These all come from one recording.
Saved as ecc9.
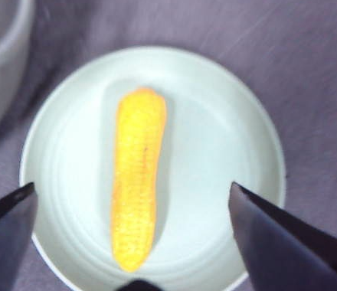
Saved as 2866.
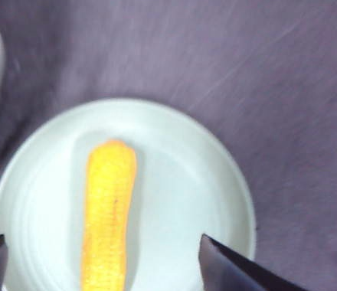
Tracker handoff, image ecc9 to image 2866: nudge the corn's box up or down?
Down
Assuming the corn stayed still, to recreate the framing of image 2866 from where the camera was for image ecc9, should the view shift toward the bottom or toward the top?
Toward the top
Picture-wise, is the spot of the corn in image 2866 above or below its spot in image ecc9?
Below
